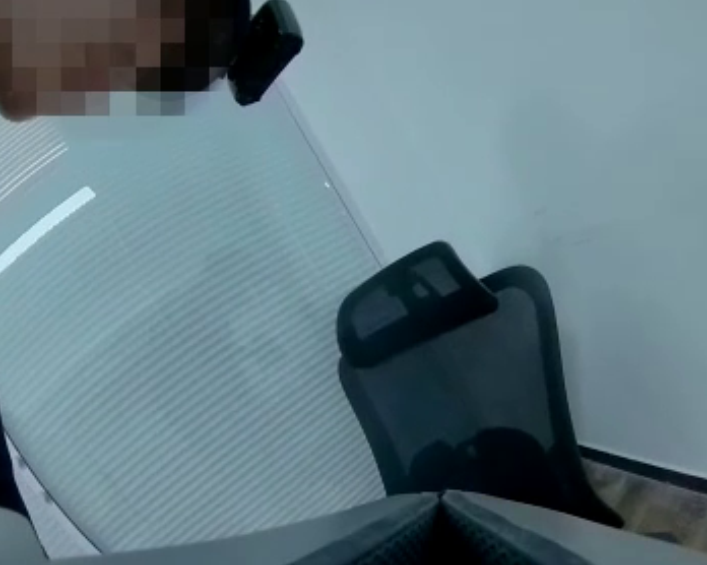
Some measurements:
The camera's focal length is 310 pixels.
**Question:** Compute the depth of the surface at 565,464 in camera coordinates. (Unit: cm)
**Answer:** Around 38.4 cm.

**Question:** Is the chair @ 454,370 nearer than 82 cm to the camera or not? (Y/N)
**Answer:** Y.

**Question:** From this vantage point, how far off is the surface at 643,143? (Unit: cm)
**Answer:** Around 38.5 cm.

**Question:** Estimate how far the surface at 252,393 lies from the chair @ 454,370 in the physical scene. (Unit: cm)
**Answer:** Around 48.7 cm.

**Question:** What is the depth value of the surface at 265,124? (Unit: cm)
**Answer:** Around 86.1 cm.

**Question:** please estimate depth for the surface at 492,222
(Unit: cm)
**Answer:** Around 77.9 cm.

